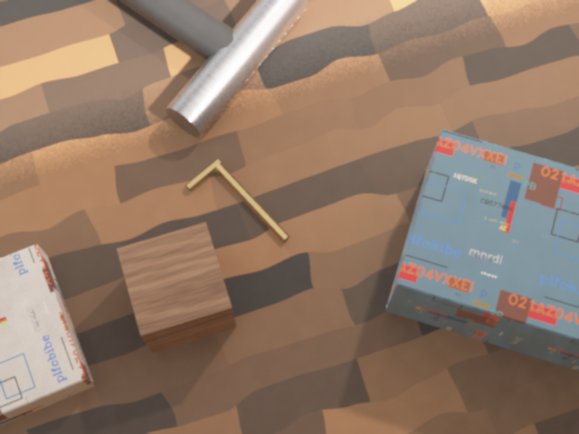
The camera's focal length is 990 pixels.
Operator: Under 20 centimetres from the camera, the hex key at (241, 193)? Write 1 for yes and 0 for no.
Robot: 0
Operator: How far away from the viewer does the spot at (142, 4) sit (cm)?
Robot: 61.3
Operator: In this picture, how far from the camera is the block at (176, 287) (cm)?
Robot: 52.7
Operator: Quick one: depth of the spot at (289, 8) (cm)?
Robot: 61.0
